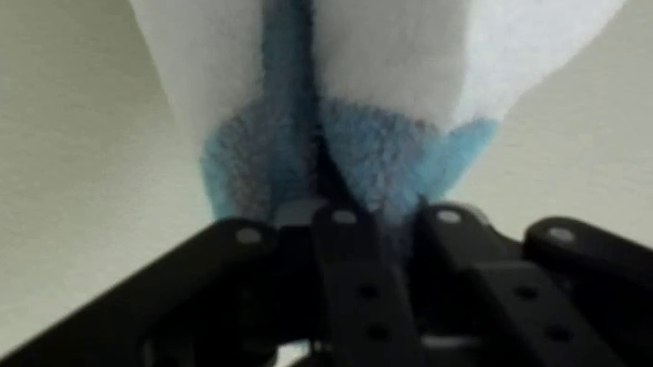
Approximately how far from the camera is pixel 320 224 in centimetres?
12.9

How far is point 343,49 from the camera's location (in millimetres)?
141

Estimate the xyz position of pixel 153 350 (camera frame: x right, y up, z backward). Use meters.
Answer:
(-0.025, -0.024, -0.098)

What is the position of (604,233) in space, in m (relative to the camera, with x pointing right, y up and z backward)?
(0.049, -0.009, -0.131)

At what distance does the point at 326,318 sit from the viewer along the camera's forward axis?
0.096 m

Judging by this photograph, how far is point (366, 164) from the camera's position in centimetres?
14.3

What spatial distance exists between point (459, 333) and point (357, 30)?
0.061 meters

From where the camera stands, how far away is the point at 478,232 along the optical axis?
131mm

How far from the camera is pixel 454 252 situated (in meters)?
0.126

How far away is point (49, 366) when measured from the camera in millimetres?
89

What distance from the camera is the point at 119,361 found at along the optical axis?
0.091 m

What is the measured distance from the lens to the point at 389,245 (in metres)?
0.143

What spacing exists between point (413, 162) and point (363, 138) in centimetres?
1.1

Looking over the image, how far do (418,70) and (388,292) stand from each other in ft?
0.169

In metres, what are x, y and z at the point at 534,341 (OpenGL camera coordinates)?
(0.026, -0.020, -0.095)

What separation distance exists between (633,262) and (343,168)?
0.055 metres
